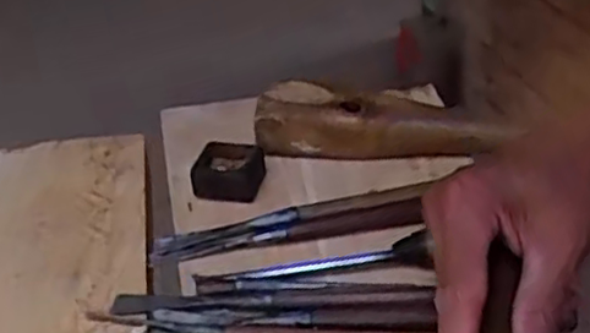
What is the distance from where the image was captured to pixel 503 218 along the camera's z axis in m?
0.37

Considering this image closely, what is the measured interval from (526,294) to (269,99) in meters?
0.35

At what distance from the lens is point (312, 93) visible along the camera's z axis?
680 mm

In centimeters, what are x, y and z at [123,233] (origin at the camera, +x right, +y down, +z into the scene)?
(-12.7, 5.0, 60.2)

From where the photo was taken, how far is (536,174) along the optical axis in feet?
1.23

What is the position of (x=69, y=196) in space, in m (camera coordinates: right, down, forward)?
(-0.179, 0.024, 0.648)

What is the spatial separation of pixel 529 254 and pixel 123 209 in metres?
0.35

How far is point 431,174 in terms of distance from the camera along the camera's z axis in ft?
2.18

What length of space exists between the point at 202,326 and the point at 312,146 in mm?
212

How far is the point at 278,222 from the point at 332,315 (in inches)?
4.42

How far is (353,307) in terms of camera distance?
49.4 cm

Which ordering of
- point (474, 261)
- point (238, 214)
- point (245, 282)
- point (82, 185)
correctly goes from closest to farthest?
1. point (474, 261)
2. point (245, 282)
3. point (238, 214)
4. point (82, 185)

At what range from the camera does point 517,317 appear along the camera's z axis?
360 millimetres

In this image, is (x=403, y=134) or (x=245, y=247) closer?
(x=245, y=247)

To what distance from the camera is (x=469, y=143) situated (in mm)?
649

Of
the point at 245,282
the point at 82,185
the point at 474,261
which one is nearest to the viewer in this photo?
the point at 474,261

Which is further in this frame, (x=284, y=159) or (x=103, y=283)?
(x=284, y=159)

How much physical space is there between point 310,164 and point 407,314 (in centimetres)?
21.5

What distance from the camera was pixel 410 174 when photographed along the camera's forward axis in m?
0.66

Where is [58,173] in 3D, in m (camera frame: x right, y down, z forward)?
(-0.195, 0.006, 0.675)

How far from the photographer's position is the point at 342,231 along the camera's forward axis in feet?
1.90

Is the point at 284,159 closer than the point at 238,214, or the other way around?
the point at 238,214

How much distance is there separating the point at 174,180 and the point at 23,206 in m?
0.12
